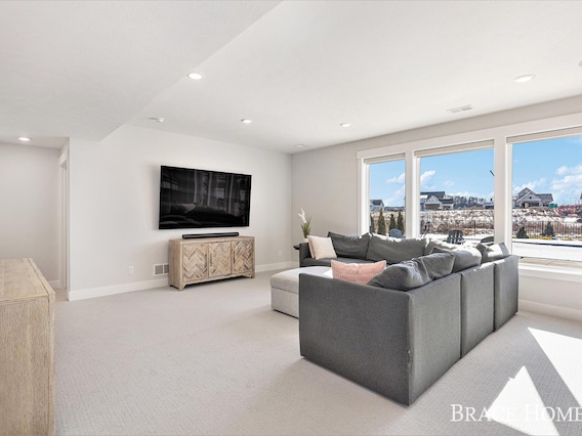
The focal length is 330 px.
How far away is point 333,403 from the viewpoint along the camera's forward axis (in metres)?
2.07

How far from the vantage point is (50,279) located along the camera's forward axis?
204 inches

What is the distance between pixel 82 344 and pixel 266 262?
158 inches

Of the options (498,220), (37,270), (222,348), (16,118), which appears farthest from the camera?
(498,220)

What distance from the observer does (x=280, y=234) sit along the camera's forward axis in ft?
22.9

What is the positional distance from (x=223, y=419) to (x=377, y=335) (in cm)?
107

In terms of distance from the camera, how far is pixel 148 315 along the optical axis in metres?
3.76

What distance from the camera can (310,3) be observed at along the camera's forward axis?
6.63ft

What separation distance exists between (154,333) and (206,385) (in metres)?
1.24

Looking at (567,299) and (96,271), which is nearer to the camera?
(567,299)

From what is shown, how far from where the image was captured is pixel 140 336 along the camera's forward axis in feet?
10.3

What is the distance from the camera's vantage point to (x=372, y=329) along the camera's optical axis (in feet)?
7.15

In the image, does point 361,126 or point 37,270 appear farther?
point 361,126

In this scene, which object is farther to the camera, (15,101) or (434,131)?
(434,131)

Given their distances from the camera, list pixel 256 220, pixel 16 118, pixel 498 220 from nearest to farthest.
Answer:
pixel 16 118
pixel 498 220
pixel 256 220

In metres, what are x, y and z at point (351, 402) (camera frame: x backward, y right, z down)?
(-2.09, 0.38, 1.17)

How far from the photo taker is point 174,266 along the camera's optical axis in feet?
16.6

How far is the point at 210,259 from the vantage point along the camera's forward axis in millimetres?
5285

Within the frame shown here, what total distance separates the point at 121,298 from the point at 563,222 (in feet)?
18.8

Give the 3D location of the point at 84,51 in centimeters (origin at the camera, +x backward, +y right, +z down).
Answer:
(-201, -129, -104)

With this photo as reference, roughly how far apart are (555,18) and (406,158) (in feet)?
10.0

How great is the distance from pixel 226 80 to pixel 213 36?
138cm

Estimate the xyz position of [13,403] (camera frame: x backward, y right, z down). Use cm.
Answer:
(-158, -137, 92)
